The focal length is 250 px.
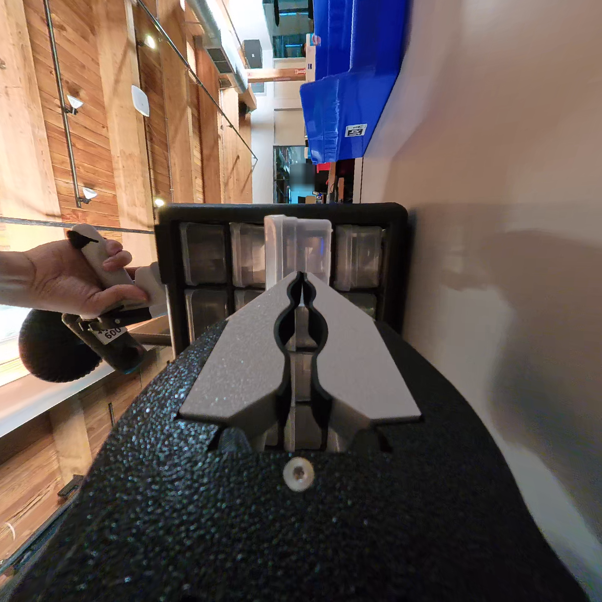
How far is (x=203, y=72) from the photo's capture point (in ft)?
16.207

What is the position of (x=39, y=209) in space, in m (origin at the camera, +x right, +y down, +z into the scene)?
(-2.132, -0.748, 2.061)

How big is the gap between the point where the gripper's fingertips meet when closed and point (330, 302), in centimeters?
4.9

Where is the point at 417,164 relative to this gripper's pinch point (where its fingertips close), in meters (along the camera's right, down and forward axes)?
(0.090, -0.091, 0.043)

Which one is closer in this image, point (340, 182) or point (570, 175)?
point (570, 175)

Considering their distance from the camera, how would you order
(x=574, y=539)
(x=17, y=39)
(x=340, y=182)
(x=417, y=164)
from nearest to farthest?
(x=574, y=539) → (x=417, y=164) → (x=340, y=182) → (x=17, y=39)

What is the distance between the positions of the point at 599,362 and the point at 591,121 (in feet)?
0.205

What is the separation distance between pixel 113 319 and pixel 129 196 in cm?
373.3

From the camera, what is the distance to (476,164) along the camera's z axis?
0.387ft

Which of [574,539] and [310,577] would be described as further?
[574,539]

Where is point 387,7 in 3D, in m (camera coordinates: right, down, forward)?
(0.081, -0.277, 0.238)

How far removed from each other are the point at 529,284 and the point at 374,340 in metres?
0.055

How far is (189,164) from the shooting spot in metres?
4.210

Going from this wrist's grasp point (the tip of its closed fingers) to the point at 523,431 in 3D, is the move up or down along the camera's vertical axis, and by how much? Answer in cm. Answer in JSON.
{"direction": "down", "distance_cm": 5.8}

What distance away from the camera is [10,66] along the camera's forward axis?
1.846 meters

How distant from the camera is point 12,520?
2.238 meters

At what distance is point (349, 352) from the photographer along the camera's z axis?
83 millimetres

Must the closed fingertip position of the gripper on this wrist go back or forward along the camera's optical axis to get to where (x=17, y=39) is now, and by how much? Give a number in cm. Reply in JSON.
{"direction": "forward", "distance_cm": 168.6}

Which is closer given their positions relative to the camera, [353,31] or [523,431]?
[523,431]

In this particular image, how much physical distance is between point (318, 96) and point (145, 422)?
0.347 metres

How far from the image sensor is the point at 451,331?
0.136 meters

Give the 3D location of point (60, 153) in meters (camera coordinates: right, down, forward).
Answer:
(-2.401, -1.471, 2.523)

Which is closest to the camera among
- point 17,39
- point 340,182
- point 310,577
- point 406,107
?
point 310,577

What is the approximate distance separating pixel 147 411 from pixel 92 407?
156.44 inches

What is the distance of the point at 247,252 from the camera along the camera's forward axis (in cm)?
22.2

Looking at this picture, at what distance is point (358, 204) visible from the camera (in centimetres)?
20.0

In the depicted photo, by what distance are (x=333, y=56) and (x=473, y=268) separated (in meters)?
0.581
